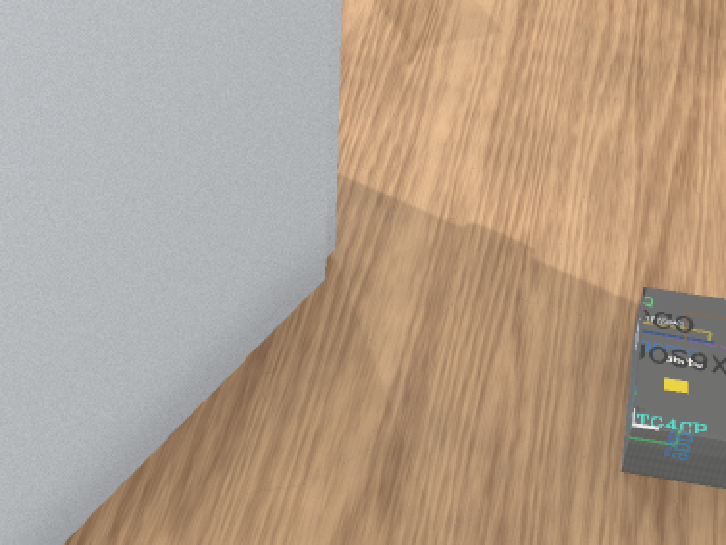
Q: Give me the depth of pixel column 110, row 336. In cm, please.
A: 50.3 cm.
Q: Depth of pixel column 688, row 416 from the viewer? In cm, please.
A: 54.6 cm.
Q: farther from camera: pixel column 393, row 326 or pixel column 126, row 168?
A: Pixel column 393, row 326.
